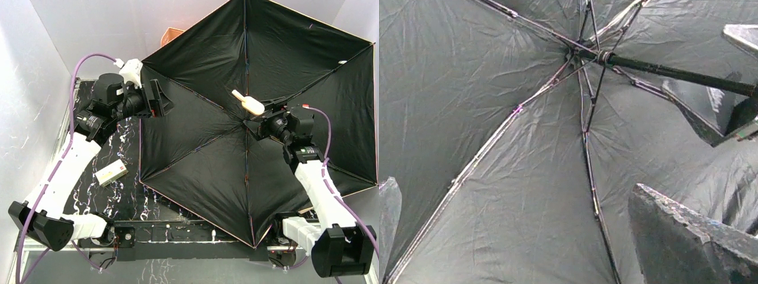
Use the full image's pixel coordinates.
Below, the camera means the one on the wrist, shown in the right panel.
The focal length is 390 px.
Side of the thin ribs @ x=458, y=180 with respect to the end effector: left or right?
Left.
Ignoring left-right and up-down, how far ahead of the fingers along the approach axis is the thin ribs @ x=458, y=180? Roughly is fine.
That'd be 16 centimetres.
